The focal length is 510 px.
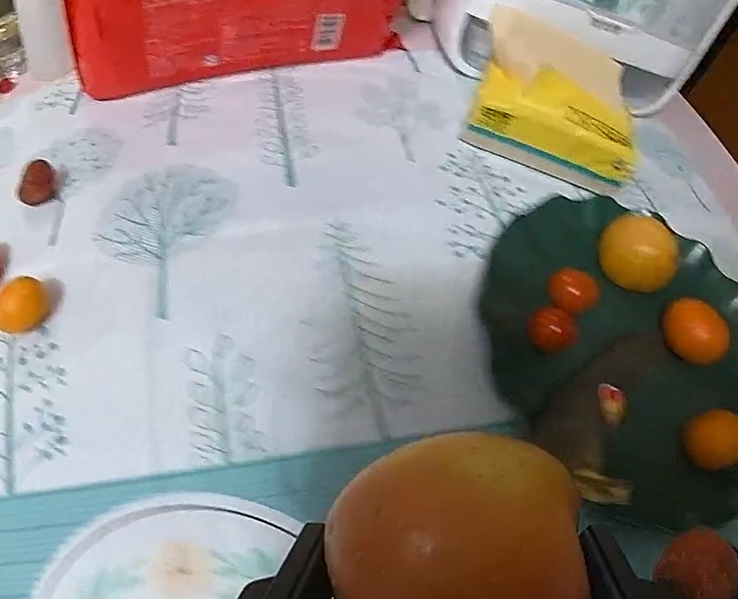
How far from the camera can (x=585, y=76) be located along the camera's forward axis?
370 mm

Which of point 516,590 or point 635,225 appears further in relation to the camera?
point 635,225

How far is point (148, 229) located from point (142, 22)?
17.7 cm

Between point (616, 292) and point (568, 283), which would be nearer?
point (568, 283)

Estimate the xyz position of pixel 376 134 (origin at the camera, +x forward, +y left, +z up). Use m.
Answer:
(0.387, -0.002, 0.131)

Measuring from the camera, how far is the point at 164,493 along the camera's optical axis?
222 mm

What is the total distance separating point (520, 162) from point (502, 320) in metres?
0.173

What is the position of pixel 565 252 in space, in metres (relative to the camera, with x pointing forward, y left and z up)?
(0.331, -0.132, 0.036)

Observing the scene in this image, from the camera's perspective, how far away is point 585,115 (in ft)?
1.162

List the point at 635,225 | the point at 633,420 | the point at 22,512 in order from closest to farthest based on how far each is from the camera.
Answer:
the point at 22,512 < the point at 633,420 < the point at 635,225

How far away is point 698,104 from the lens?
1773mm

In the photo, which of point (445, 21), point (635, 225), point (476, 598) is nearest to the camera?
point (476, 598)

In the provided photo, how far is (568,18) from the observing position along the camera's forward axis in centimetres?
37.0

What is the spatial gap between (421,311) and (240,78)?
0.279m

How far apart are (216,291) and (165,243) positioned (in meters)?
0.053

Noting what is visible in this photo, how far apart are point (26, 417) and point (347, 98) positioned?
0.334 meters

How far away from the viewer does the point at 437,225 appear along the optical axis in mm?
339

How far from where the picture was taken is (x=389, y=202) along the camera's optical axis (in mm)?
345

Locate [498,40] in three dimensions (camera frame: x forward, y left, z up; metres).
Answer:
(0.359, -0.092, 0.211)

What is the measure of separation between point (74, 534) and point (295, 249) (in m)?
0.205

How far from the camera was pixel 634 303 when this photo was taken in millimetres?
318

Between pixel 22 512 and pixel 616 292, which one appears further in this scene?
pixel 616 292

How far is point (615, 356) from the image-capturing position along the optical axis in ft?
0.848
